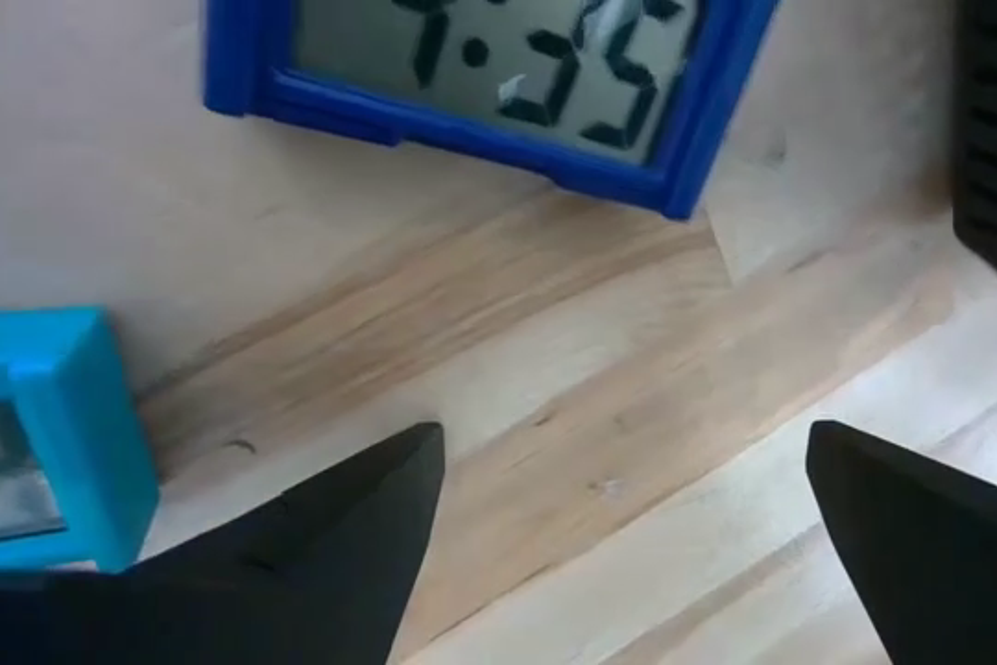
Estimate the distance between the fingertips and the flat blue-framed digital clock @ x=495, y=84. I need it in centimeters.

6.5

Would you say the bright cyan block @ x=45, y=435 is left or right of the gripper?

left

